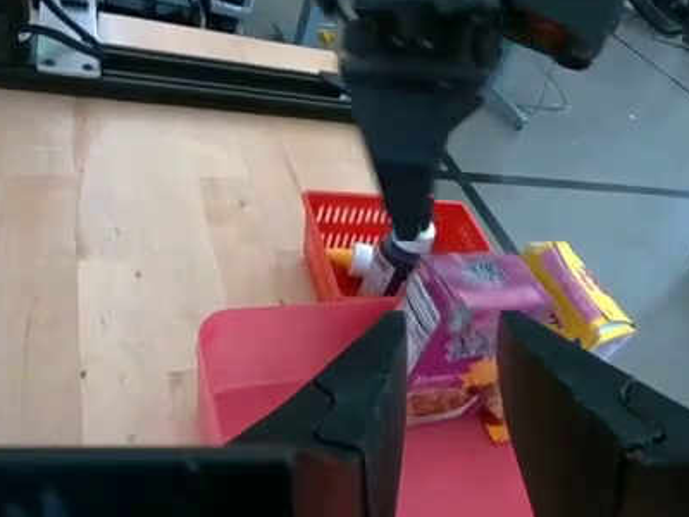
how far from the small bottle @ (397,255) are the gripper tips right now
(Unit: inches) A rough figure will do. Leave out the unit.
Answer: 11
